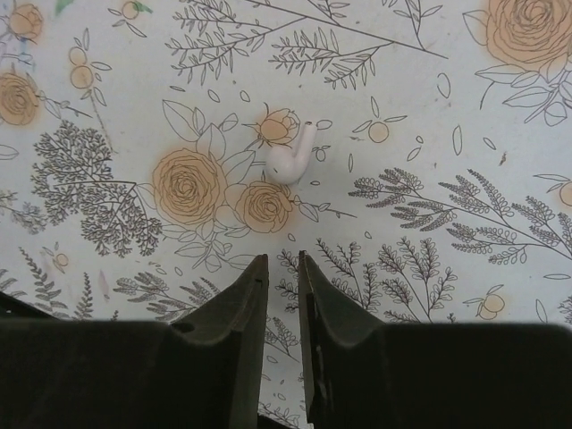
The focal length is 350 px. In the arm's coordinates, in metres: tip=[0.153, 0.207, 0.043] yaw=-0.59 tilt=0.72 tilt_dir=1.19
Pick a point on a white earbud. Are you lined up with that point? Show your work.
White earbud: pixel (287, 163)
Spot straight below the gripper: (293, 246)
Gap right in the picture ≈ -0.003 m
Gap up in the picture ≈ 0.042 m
Picture right, in the arm's axes = (cos(yaw), sin(yaw)) = (cos(-0.59), sin(-0.59)) = (0.831, -0.556)
Picture up, in the arm's axes = (-sin(yaw), cos(yaw)) = (0.556, 0.831)
Move = gap right × picture right + gap up × picture up = -0.003 × (0.831, -0.556) + 0.042 × (0.556, 0.831) = (0.021, 0.037) m
New position = tip + move = (0.153, 0.207) + (0.021, 0.037) = (0.174, 0.244) m
Distance to move = √(0.021² + 0.037²) = 0.043 m
Lined up (within 0.02 m)? 0.043 ≥ 0.02, so no
